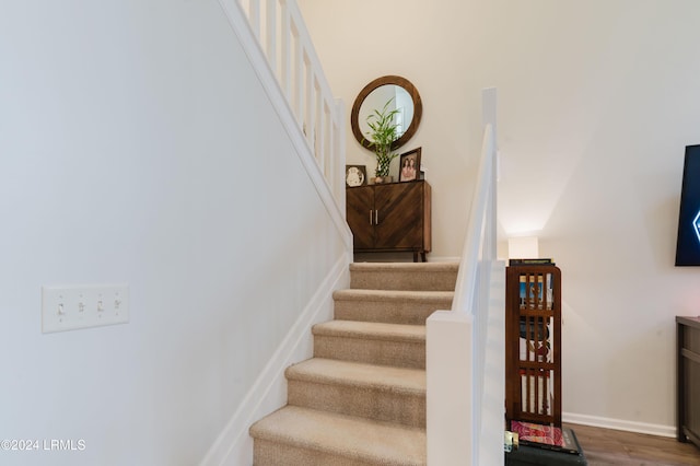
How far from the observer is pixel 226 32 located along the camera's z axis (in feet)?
5.35

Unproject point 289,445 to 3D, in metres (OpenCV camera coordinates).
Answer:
(-0.25, 0.87, 1.54)

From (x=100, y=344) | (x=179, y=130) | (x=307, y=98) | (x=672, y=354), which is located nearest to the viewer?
(x=100, y=344)

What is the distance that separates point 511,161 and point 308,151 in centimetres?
199

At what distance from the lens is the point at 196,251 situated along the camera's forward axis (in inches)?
56.9

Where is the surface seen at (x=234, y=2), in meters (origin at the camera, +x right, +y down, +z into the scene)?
(-0.50, -1.01, 1.65)

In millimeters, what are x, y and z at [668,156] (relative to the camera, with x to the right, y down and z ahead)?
(2380, -567, 2822)

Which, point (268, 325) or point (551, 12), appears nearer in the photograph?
point (268, 325)

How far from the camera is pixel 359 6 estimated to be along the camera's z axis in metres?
3.92

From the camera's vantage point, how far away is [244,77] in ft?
5.64

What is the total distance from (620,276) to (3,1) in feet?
12.0

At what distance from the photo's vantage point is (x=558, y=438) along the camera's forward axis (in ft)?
7.46

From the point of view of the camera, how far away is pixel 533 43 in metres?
3.20

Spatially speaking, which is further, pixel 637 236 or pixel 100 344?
pixel 637 236

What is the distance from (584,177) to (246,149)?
2.72 meters

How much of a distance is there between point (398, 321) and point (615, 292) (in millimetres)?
1937

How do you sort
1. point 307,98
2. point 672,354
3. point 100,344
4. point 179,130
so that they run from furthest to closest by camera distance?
point 672,354, point 307,98, point 179,130, point 100,344

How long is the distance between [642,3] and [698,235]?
70.9 inches

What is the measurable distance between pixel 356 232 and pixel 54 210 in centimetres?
252

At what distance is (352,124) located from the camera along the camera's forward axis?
3902 mm

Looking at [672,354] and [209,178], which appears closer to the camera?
[209,178]

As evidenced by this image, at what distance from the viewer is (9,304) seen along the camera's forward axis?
3.02ft

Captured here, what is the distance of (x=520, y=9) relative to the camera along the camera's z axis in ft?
10.7
